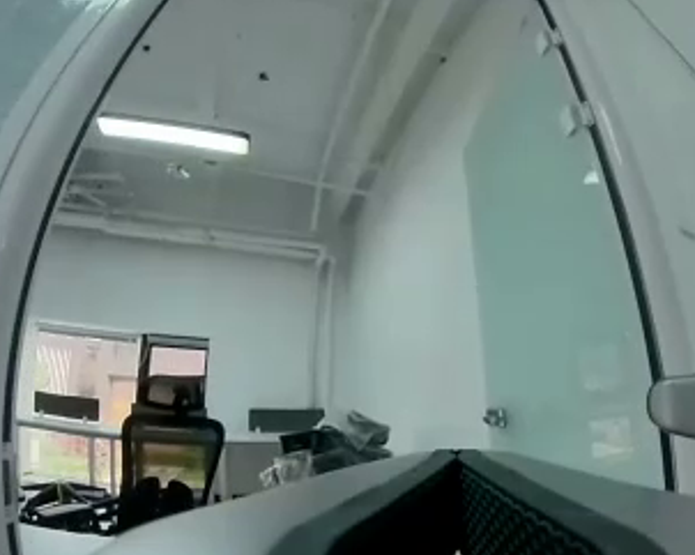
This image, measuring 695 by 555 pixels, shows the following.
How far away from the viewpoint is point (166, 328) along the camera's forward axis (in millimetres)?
4067

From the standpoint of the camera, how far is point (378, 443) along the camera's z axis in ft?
7.231

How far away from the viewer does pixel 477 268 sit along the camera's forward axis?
5.024 feet

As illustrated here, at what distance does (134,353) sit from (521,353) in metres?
4.343

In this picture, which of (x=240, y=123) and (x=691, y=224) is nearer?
(x=691, y=224)

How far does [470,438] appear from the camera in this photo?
149.7cm

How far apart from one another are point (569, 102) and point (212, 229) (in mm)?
4041

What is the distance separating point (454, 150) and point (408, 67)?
0.893 meters

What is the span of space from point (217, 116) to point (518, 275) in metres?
3.512

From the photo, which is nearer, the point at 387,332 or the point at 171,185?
the point at 387,332

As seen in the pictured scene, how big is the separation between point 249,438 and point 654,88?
4216mm

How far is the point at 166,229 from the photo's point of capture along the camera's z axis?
4.094 metres

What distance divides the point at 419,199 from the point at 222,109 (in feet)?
7.574

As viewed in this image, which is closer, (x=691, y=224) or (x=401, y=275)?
(x=691, y=224)

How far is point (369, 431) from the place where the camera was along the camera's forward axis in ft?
6.983

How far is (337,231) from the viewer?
4.804m

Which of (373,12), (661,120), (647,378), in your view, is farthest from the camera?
(373,12)

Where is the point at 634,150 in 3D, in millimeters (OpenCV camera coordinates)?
(674, -328, 631)

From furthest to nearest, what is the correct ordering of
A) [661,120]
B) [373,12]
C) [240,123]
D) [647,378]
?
[240,123]
[373,12]
[661,120]
[647,378]

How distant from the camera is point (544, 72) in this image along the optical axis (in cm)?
90.9

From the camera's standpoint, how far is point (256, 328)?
13.942ft

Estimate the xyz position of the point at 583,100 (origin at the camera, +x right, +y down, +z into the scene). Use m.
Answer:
(0.595, -0.491, 0.724)

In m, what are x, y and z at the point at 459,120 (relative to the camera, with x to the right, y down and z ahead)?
(0.677, -1.031, 2.069)
